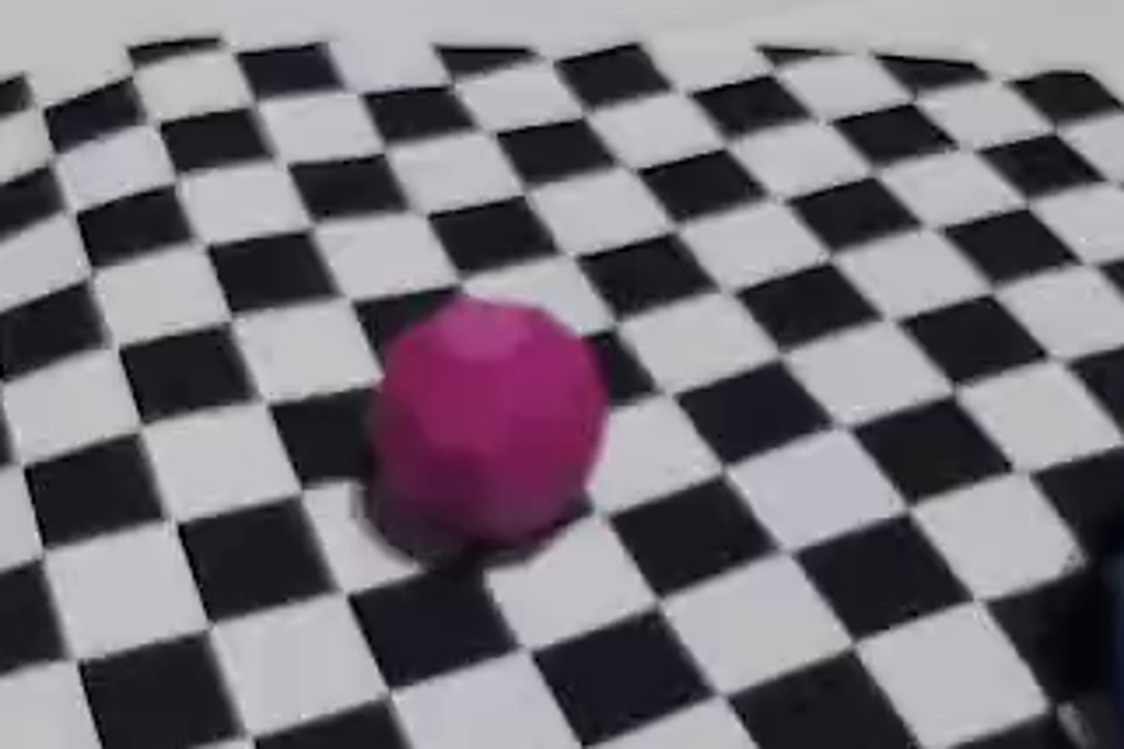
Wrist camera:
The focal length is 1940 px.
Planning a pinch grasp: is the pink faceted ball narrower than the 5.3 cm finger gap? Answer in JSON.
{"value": true}
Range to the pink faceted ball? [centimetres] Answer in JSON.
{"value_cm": 25.8}
